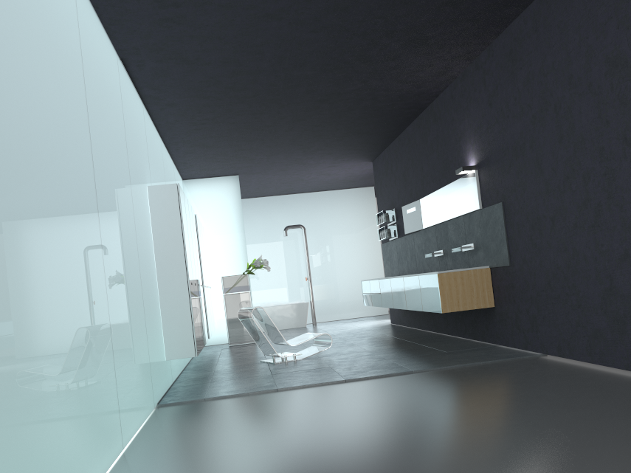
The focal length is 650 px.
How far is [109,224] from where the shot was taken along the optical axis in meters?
5.52

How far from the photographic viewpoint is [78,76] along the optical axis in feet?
16.4

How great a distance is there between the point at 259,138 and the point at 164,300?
4.41 m

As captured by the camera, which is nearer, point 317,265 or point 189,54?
point 189,54

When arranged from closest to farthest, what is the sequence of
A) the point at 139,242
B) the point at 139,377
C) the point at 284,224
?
the point at 139,377
the point at 139,242
the point at 284,224

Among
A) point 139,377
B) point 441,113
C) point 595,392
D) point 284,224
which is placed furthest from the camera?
point 284,224

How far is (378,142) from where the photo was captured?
13245 mm

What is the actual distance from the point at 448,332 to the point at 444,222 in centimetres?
188

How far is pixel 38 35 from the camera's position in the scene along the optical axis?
397 cm

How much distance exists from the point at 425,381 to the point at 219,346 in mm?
8228

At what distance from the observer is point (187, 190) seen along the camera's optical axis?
48.6ft

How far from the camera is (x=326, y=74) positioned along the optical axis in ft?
28.2

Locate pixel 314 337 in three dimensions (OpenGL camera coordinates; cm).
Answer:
(-1, -153, -986)

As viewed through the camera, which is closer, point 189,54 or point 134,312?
point 134,312

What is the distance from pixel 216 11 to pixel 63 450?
4405mm

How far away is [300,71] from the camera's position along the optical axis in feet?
27.4

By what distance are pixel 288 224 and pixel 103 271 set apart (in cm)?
1387

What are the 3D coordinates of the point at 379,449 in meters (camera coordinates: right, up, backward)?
(0.42, -1.38, -4.18)

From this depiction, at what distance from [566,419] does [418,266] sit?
7881 millimetres

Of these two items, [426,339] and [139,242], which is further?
[426,339]

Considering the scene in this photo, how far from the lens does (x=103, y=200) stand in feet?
17.7

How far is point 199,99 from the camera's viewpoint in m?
9.04

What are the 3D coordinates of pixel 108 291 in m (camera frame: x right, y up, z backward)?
(-1.63, -0.43, -5.15)
